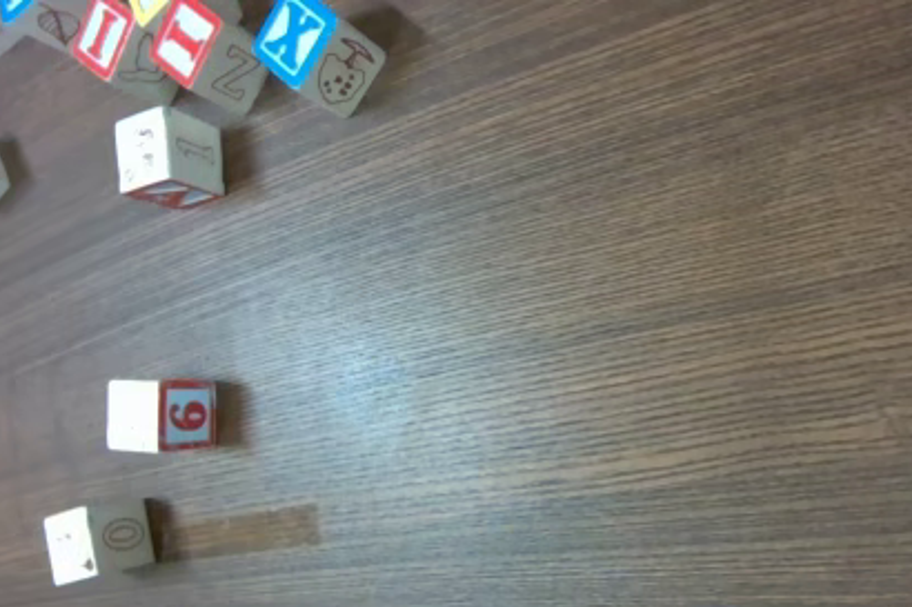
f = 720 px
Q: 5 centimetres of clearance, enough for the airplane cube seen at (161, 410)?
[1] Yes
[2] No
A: 1
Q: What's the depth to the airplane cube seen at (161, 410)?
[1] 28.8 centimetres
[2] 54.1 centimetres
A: 1
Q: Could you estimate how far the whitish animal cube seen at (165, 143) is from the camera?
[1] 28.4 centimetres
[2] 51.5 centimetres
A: 1
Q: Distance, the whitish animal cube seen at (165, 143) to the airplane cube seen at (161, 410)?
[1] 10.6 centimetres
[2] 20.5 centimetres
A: 1
